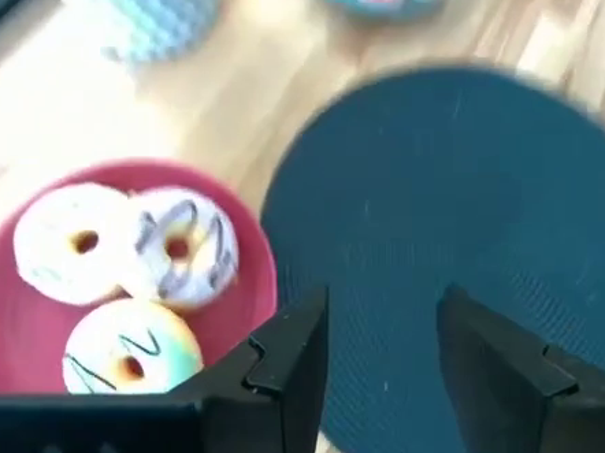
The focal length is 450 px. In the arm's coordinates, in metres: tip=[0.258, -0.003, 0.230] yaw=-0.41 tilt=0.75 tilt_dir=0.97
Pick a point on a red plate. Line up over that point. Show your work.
Red plate: pixel (19, 323)
Spot straight below the gripper: (311, 375)
Error right in the image ≈ -0.200 m
Error up in the image ≈ 0.031 m
Image right, in the arm's axes = (cos(yaw), sin(yaw)) = (cos(-0.41), sin(-0.41)) = (0.917, -0.399)
Image up, in the arm's axes = (-sin(yaw), cos(yaw)) = (0.399, 0.917)
Move = error right × image right + error up × image up = -0.200 × (0.917, -0.399) + 0.031 × (0.399, 0.917) = (-0.171, 0.108) m
Goal = tip + move = (0.258, -0.003) + (-0.171, 0.108) = (0.087, 0.105) m
Distance to move = √((-0.171)² + 0.108²) = 0.202 m
Lined up before the move (within 0.02 m)? 0.202 ≥ 0.02, so no
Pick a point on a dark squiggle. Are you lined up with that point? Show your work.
Dark squiggle: pixel (82, 371)
Spot straight below the gripper: (311, 375)
Error right in the image ≈ -0.141 m
Error up in the image ≈ -0.001 m
Image right, in the arm's axes = (cos(yaw), sin(yaw)) = (cos(-0.41), sin(-0.41)) = (0.917, -0.399)
Image up, in the arm's axes = (-sin(yaw), cos(yaw)) = (0.399, 0.917)
Move = error right × image right + error up × image up = -0.141 × (0.917, -0.399) + (-0.001) × (0.399, 0.917) = (-0.130, 0.055) m
Goal = tip + move = (0.258, -0.003) + (-0.130, 0.055) = (0.128, 0.052) m
Distance to move = √((-0.130)² + 0.055²) = 0.141 m
Lined up (within 0.02 m)? 0.141 ≥ 0.02, so no
